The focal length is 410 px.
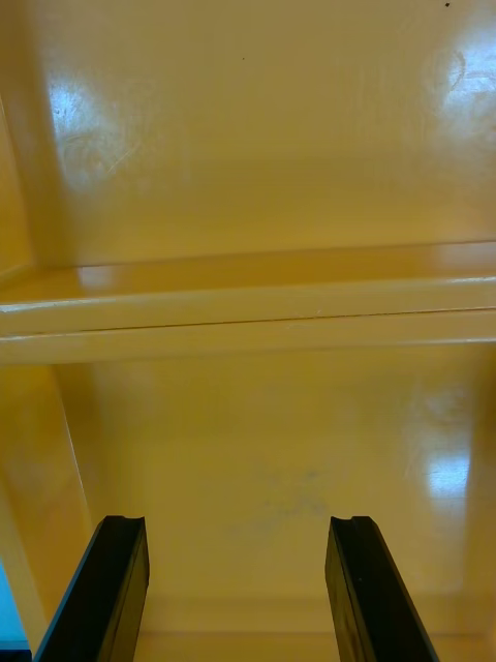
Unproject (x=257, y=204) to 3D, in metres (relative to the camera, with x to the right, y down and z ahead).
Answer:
(0.010, -0.069, 0.223)

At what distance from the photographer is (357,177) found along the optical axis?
216mm

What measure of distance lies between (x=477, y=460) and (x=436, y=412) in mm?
49

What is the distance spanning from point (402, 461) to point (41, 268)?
0.849 feet

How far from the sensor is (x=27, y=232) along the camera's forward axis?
0.232 meters

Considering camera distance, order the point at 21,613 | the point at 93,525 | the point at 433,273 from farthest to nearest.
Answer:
1. the point at 93,525
2. the point at 21,613
3. the point at 433,273

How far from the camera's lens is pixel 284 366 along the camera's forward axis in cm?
25.4

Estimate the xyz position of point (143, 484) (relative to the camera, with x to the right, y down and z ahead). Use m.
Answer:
(-0.068, 0.108, 0.286)

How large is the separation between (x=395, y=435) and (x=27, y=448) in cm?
22.6

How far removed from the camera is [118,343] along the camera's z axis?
18.4 cm

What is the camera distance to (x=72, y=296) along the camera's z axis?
7.17 inches

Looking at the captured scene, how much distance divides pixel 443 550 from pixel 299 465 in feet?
0.426

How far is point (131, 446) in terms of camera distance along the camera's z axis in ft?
0.907

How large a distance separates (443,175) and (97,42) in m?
0.190

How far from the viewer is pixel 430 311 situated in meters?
0.172

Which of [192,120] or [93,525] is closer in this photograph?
[192,120]

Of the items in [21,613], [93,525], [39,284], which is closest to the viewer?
[39,284]

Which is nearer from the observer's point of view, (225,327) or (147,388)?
(225,327)

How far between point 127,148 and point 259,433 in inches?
7.41

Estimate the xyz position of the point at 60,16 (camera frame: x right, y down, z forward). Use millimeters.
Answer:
(-88, -155, 199)

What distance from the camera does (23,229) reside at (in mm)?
229

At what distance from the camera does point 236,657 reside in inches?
12.56

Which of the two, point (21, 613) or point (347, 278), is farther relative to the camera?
point (21, 613)
